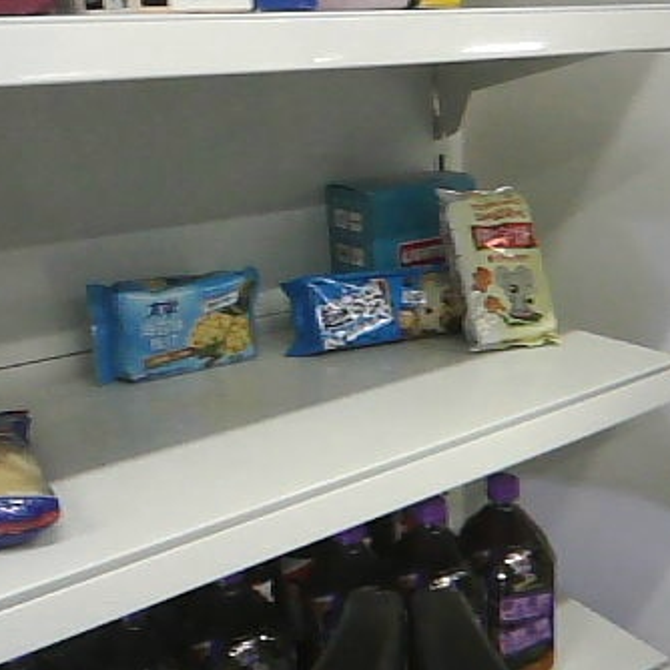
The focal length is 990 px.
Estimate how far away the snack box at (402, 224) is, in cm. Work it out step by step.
Physical size ≈ 9.0 cm
Opposite edges: (398, 177), (406, 264)
Size in the image = sqrt((406 - 398)^2 + (264 - 177)^2) = 87 px
Distance = focal length * physical size / size in the image = 990 * 9.0 / 87 = 102.4 cm
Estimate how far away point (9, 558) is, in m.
0.60
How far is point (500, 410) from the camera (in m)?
0.81
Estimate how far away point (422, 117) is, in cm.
108.0
